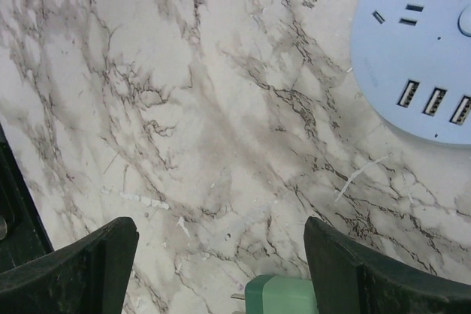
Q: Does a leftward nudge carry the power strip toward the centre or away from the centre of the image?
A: toward the centre
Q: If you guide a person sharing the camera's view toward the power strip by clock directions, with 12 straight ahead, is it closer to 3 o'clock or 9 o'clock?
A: 3 o'clock
